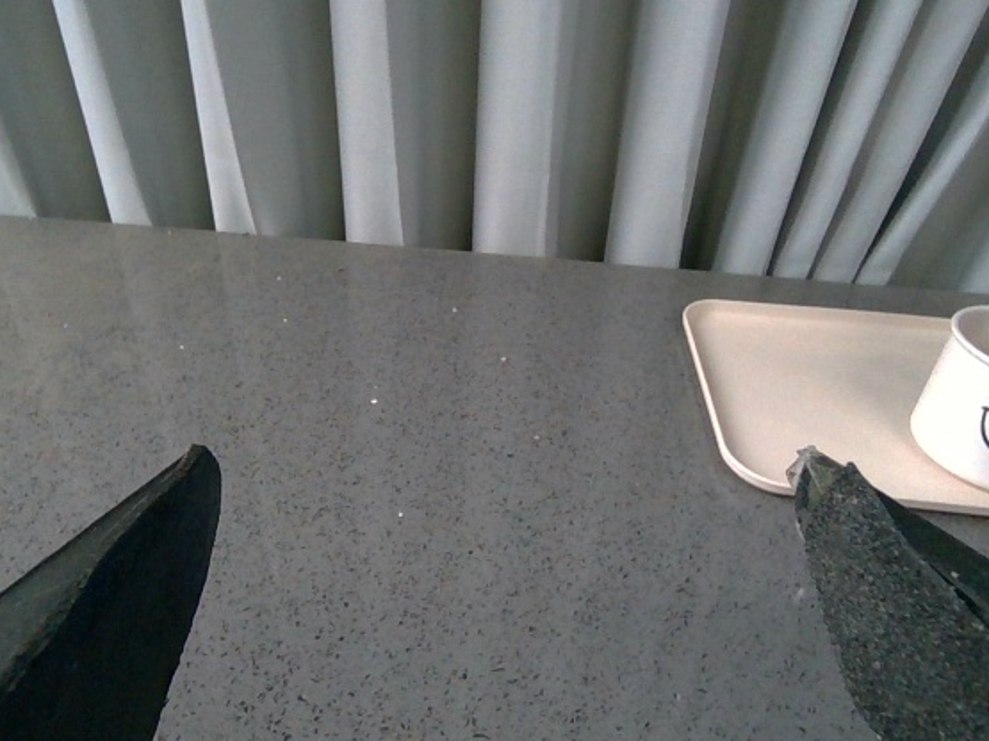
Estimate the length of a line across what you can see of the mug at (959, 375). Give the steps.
Real size ≈ 10.3 cm
Edges: (959, 312), (959, 476)
Apparent size = 476 - 312 = 164 px
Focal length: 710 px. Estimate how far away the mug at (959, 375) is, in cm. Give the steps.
Distance from the camera = focal length × real size / apparent size = 710 × 10.3 / 164 = 44.6 cm
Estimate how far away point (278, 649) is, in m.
0.330
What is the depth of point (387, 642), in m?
0.335
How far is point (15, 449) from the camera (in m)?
0.446
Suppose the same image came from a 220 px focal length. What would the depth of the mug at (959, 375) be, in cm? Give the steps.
Distance from the camera = focal length × real size / apparent size = 220 × 10.3 / 164 = 13.8 cm
